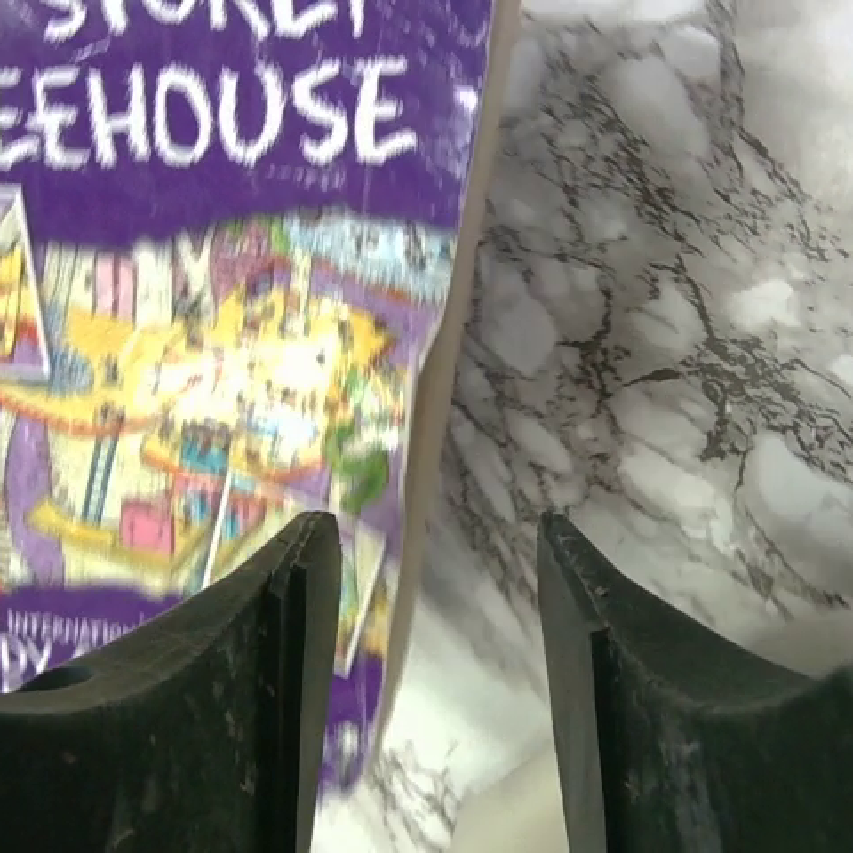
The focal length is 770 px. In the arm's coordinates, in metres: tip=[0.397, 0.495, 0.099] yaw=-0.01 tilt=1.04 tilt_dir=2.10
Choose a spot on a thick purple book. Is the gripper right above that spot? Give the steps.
Thick purple book: pixel (148, 178)
Where the gripper would land: (628, 493)
Error right in the image ≈ -0.039 m
Error up in the image ≈ 0.067 m
Image right, in the arm's axes = (cos(yaw), sin(yaw)) = (cos(-0.01), sin(-0.01)) = (1.000, -0.010)
Image up, in the arm's axes = (-sin(yaw), cos(yaw)) = (0.010, 1.000)
Move = error right × image right + error up × image up = -0.039 × (1.000, -0.010) + 0.067 × (0.010, 1.000) = (-0.038, 0.067) m
Goal = tip + move = (0.397, 0.495) + (-0.038, 0.067) = (0.359, 0.562) m
Distance to move = √((-0.038)² + 0.067²) = 0.077 m
Lined up (within 0.02 m)? 0.077 ≥ 0.02, so no
